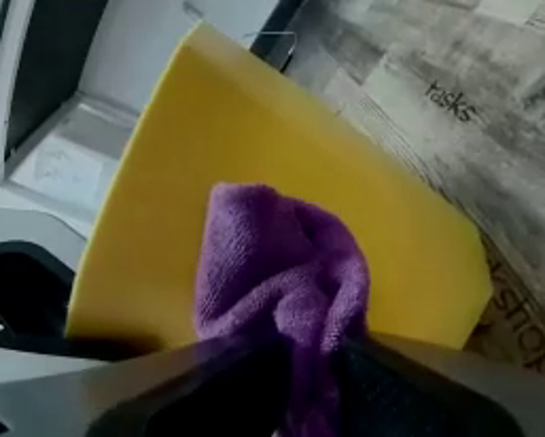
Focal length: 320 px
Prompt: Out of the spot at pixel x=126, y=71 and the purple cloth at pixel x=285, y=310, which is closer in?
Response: the purple cloth at pixel x=285, y=310

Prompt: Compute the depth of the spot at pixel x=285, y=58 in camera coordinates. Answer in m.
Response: about 1.060 m

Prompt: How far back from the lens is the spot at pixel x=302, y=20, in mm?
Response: about 1085 mm

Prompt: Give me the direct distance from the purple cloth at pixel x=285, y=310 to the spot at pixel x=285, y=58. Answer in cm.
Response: about 112.9 cm

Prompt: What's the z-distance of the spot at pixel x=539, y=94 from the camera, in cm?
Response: about 23.7 cm

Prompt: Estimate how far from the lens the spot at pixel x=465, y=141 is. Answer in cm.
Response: about 31.3 cm

